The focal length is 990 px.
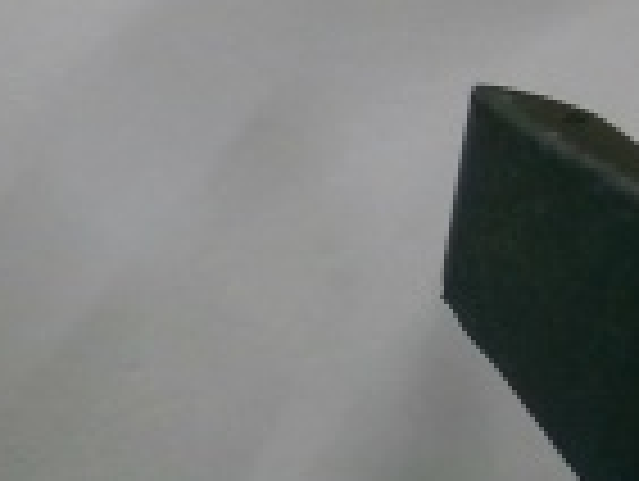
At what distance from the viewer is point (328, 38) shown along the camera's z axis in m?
0.150

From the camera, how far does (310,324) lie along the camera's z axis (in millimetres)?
130

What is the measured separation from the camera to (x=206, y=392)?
0.400 ft

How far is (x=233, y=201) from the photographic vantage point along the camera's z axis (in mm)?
134

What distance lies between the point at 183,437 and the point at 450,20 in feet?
0.255

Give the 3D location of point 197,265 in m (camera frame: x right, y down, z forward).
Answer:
(-0.016, 0.003, 0.129)

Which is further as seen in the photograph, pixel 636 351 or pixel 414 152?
pixel 414 152

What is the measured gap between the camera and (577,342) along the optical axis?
0.305ft

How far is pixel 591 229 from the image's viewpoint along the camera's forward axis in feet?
0.299

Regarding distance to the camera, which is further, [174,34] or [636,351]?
[174,34]

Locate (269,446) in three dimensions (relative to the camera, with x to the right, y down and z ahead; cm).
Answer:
(-0.7, 2.5, 12.2)

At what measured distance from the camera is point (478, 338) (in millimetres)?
108

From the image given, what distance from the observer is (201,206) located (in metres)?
0.132

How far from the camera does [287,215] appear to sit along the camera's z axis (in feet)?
0.444

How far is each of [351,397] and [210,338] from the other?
19mm

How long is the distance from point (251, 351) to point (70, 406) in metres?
0.024

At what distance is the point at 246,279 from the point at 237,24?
0.134 ft

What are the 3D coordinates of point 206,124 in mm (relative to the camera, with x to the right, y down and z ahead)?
(-16, -16, 138)

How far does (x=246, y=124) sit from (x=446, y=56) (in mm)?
34

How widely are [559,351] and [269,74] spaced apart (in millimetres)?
65
